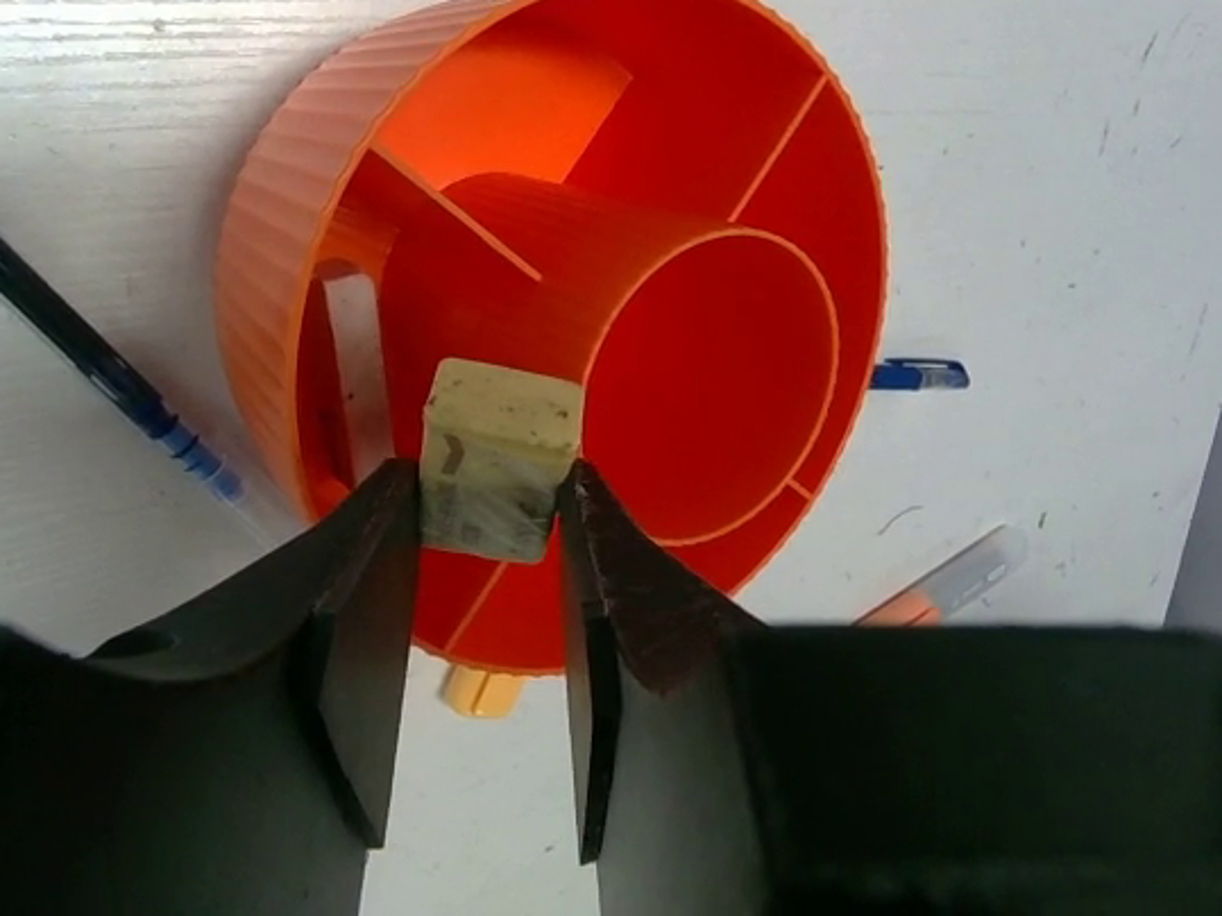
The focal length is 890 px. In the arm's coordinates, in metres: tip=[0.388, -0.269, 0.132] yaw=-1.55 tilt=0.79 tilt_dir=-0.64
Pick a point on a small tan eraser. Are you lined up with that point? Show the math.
Small tan eraser: at (504, 427)
Going straight down, the gripper lands at: (488, 480)
Offset right in the picture ≈ -0.006 m
Offset up in the picture ≈ 0.015 m
Picture right, in the arm's axes = (cos(yaw), sin(yaw)) = (cos(-1.55), sin(-1.55)) = (0.021, -1.000)
Picture up, in the arm's axes = (-sin(yaw), cos(yaw)) = (1.000, 0.021)
Move = offset right * picture right + offset up * picture up = -0.006 * (0.021, -1.000) + 0.015 * (1.000, 0.021) = (0.015, 0.006) m
New position = tip + move = (0.388, -0.269) + (0.015, 0.006) = (0.403, -0.263) m
Length of the move = sqrt(0.015^2 + 0.006^2) = 0.016 m
Lined up (within 0.02 m)? 0.016 < 0.02, so yes
